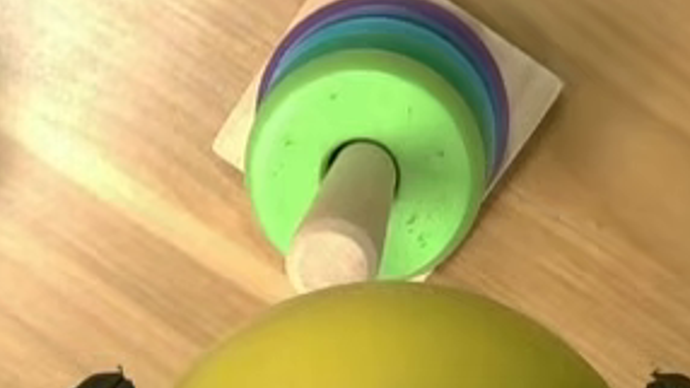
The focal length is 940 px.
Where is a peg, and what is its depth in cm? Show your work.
Pixel: (351, 213)
Edge pixels: (311, 206), (385, 240)
Span in pixels = √((385 − 311)² + (240 − 206)²) = 81 px
Physical span ≈ 1.3 cm
Distance from the camera = focal length × physical span / span in pixels = 940 × 1.3 / 81 = 15.1 cm
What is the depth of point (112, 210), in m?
0.330
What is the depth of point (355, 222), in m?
0.144
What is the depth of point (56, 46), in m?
0.325
